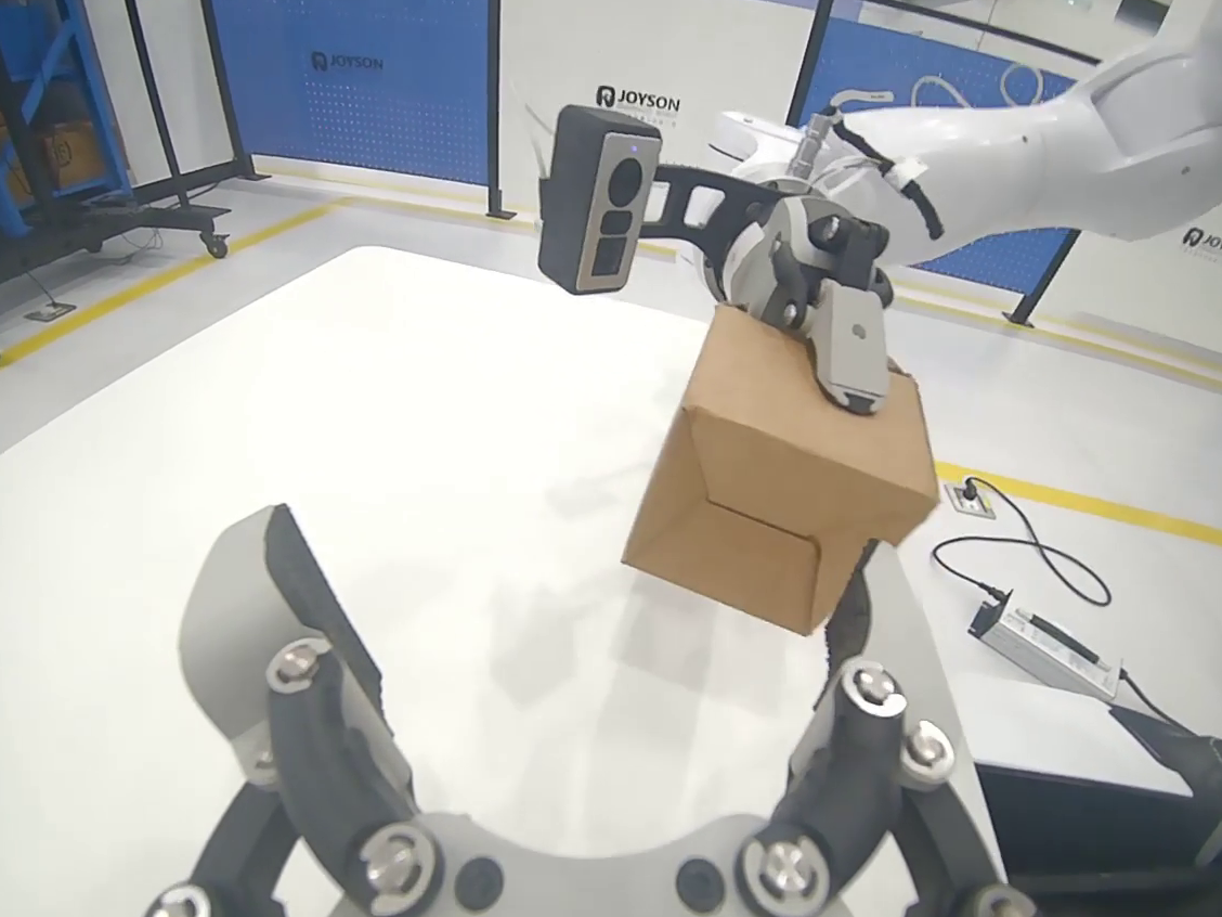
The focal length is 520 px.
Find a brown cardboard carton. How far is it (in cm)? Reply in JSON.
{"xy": [770, 488], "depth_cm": 16.1}
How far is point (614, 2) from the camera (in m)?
2.149
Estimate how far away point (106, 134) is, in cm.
202.8
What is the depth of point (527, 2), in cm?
219.0
